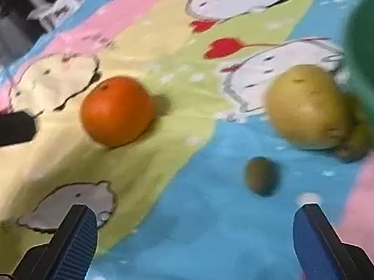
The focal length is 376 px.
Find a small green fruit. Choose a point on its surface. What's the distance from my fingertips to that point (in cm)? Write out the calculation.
Where the fingertips would meet: pixel (199, 216), depth ≈ 12.9 cm
Small green fruit: pixel (261, 176), depth ≈ 22.7 cm
Ahead = object depth - fingertip depth = 22.7 - 12.9 = 9.8 cm
Right of the fingertips ≈ 3.9 cm
Down from the fingertips ≈ 0.3 cm
Distance = √(ahead² + right² + down²) = √(9.8² + 3.9² + 0.3²) = 10.6 cm
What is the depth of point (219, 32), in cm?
42.3
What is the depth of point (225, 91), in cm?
32.7
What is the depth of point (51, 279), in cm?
7.8
